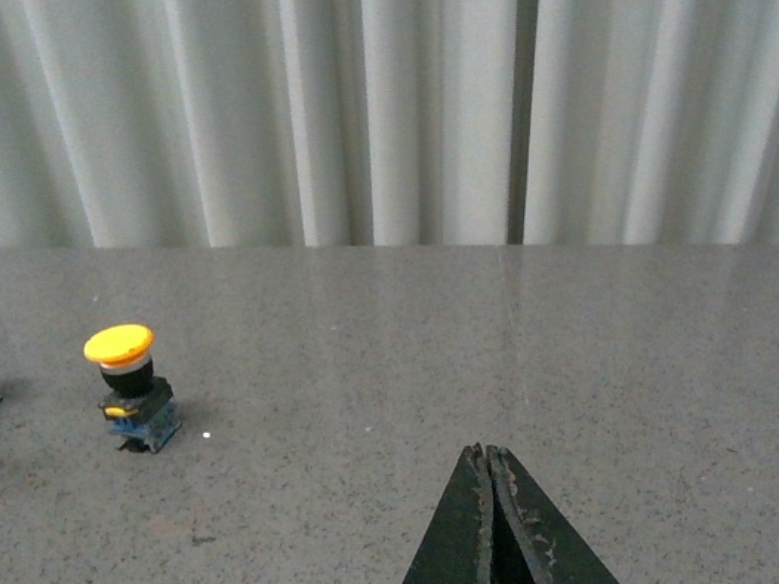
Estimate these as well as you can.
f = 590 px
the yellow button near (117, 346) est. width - 3.6 centimetres
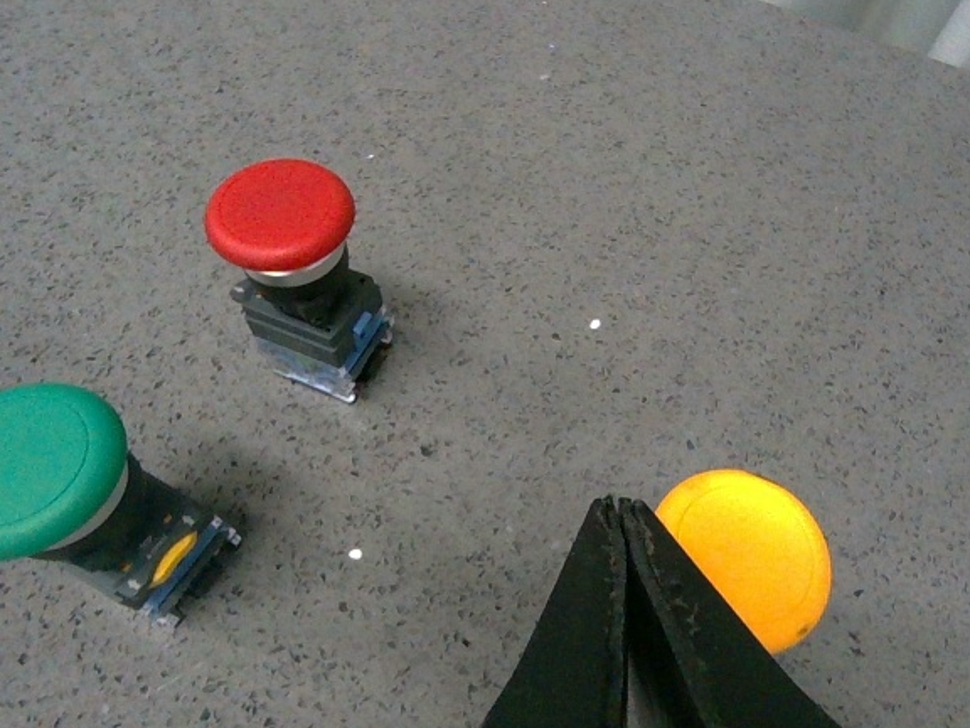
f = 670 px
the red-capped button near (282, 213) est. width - 3.8 centimetres
